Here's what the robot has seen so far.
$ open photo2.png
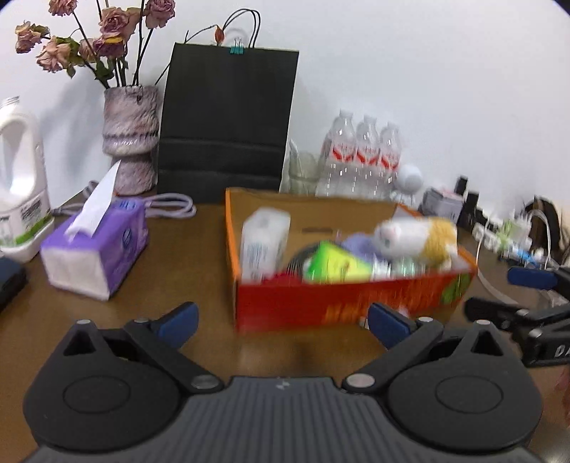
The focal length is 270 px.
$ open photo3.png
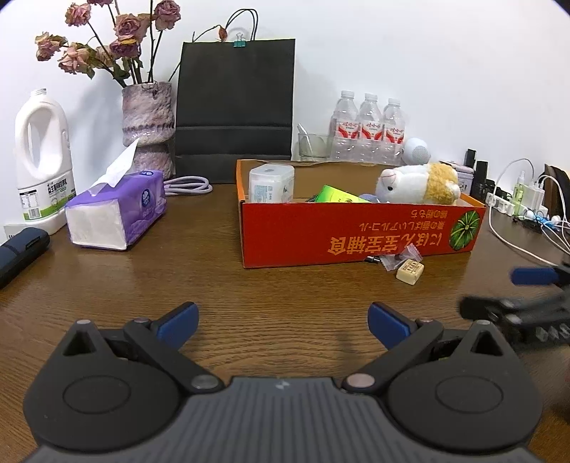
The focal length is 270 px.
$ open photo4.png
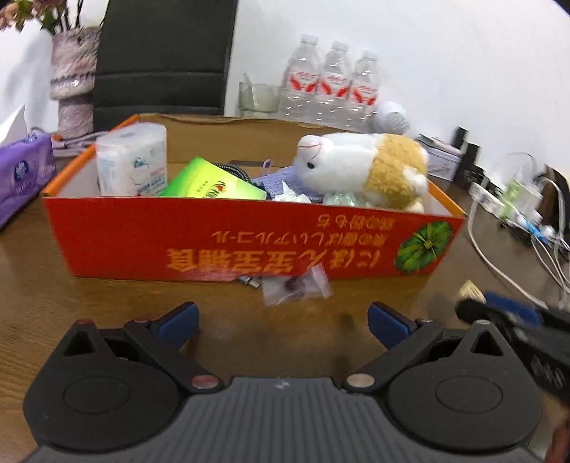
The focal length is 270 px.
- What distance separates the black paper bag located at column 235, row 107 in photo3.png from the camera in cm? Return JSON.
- {"estimate_cm": 50.3}
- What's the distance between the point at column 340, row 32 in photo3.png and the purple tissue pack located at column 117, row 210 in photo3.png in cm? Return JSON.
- {"estimate_cm": 65.0}
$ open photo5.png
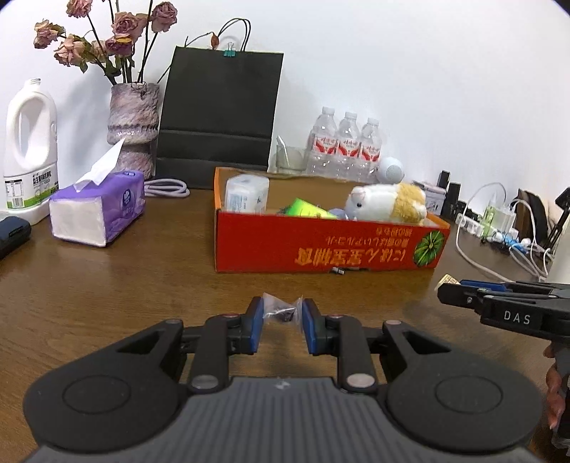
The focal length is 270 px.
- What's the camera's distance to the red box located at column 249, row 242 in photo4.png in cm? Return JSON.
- {"estimate_cm": 16.4}
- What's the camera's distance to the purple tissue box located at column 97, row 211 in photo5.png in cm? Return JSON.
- {"estimate_cm": 25.9}
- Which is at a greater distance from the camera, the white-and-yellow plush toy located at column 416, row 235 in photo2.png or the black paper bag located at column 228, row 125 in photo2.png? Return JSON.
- {"estimate": "black paper bag"}
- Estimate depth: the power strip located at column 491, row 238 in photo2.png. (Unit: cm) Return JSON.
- {"estimate_cm": 55.6}
